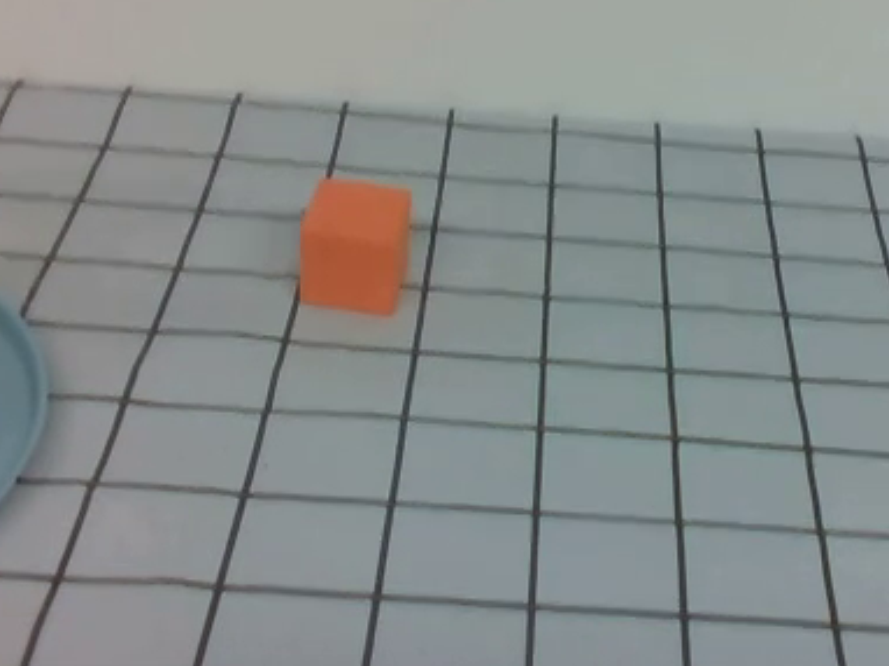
- the orange cube width (real): 38 mm
- the orange cube depth (from camera): 521 mm
